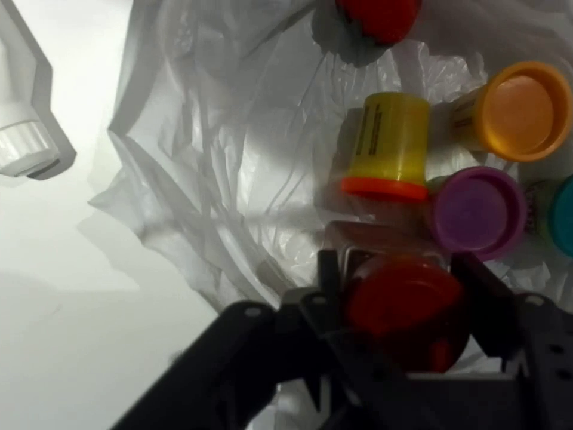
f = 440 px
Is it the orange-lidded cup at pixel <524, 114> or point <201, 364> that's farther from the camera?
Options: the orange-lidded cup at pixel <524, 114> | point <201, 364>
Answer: the orange-lidded cup at pixel <524, 114>
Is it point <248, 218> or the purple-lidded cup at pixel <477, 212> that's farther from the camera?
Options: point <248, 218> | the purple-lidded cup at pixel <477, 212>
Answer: point <248, 218>
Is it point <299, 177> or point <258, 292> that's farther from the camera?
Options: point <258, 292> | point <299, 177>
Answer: point <299, 177>
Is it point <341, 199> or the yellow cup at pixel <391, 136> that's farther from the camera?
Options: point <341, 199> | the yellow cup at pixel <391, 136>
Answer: point <341, 199>
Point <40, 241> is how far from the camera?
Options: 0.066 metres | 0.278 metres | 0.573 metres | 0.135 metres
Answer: 0.278 metres
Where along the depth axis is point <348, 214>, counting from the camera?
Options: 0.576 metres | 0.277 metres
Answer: 0.277 metres
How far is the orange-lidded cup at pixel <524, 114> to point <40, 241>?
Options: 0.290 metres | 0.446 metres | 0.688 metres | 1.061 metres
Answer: 0.290 metres
